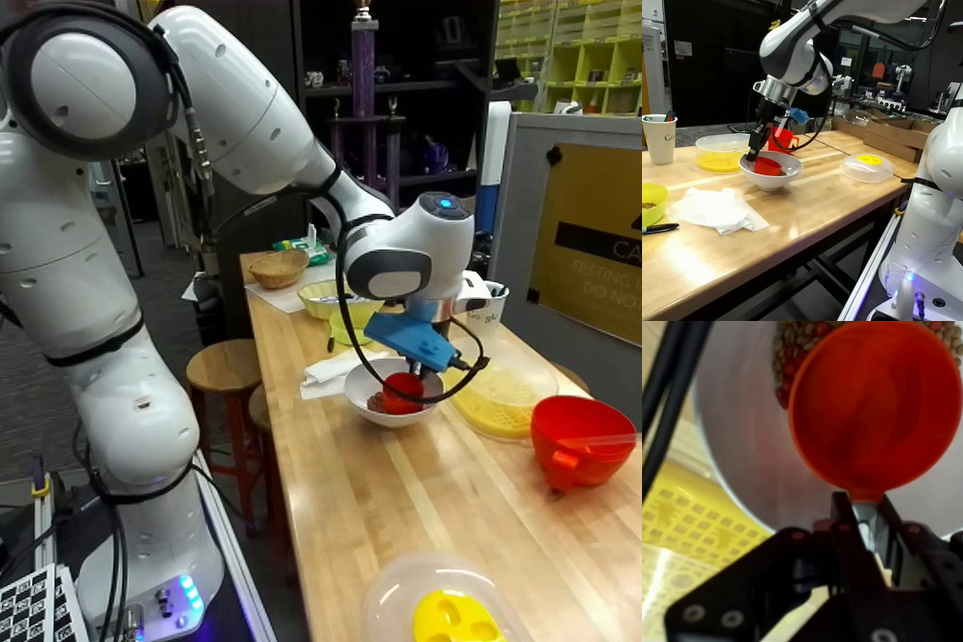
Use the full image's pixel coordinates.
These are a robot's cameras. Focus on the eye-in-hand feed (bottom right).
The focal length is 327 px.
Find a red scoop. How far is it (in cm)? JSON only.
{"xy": [875, 410], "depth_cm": 18.4}
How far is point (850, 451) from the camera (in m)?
0.193
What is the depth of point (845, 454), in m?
0.193
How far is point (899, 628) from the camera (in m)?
0.072
